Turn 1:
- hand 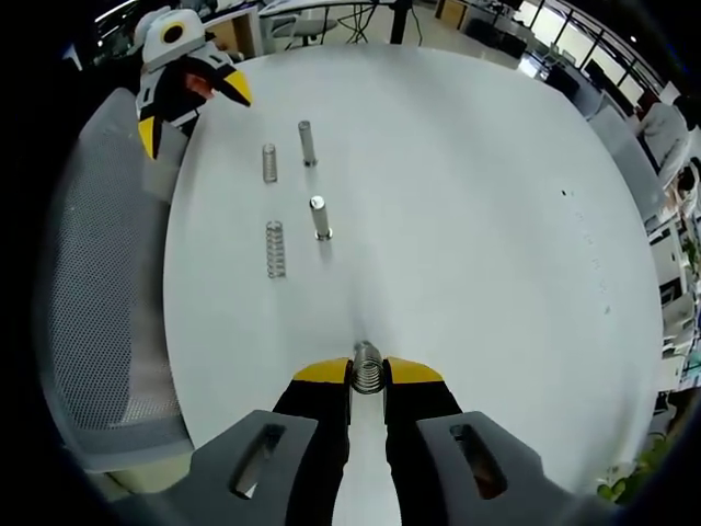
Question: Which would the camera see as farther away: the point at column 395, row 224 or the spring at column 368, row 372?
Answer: The point at column 395, row 224

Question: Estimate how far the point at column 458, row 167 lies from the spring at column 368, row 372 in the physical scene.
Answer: 25.9 cm

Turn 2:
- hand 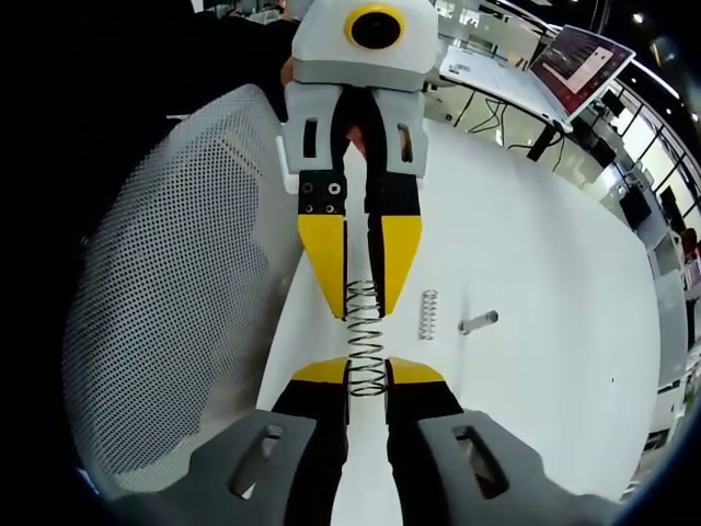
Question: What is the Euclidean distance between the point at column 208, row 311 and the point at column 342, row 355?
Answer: 13.4 cm

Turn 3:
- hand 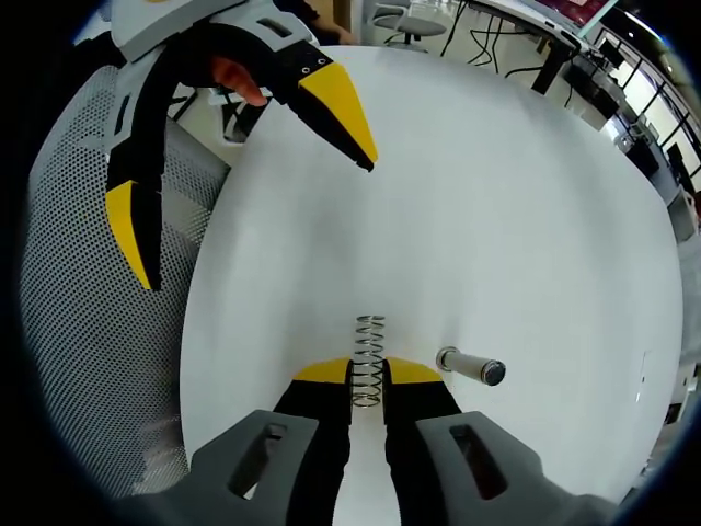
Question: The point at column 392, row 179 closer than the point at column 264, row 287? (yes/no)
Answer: No

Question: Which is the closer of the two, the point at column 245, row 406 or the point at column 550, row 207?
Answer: The point at column 245, row 406

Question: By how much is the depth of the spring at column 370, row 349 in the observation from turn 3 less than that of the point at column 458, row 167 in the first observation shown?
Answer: 12.4 cm

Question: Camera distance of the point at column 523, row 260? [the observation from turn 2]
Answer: 27.8 cm

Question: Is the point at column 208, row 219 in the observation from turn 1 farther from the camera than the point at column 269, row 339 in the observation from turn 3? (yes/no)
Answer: Yes

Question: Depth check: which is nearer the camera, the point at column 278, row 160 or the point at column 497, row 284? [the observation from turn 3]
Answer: The point at column 497, row 284

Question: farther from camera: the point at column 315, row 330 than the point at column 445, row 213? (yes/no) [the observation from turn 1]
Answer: No

